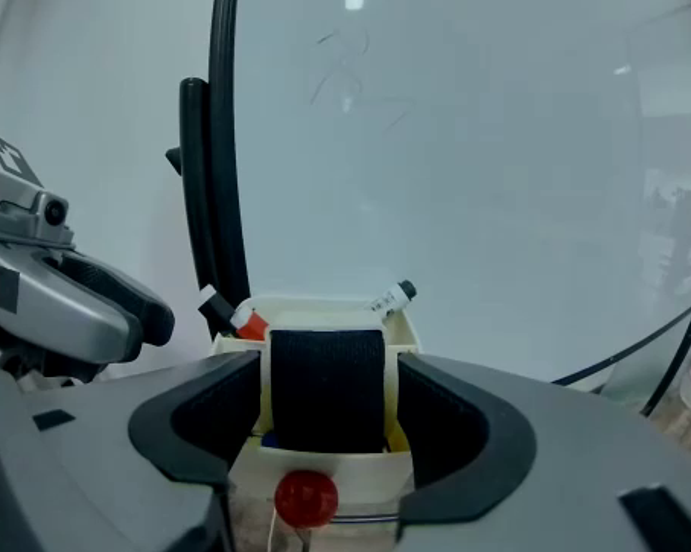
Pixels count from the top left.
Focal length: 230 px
Q1. Is the surface at (151, 228) or is the surface at (235, 163) the farther one from the camera? Return JSON.
A1. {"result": "surface at (151, 228)"}

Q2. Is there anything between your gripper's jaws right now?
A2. Yes, a dark block with a pale backing is between the jaws, though it's hard to tell how firmly they are gripping it.

Q3. The surface at (478, 125) and the surface at (426, 310): which one is nearer to the camera? Return JSON.
A3. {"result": "surface at (478, 125)"}

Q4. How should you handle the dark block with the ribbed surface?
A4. Close the jaws evenly on its sides and lift or lower it straight so it doesn't knock the markers.

Q5. From where the camera sits, does the spot at pixel (250, 327) lie nearer than the black eraser at pixel (326, 388)? Return JSON.
A5. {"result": false}

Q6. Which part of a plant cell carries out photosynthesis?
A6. The chloroplast

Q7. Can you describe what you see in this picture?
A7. Your gripper's jaws are around a dark, pale-backed block at a cream box holding markers, in front of a large whiteboard, with another robot gripper off to the left.

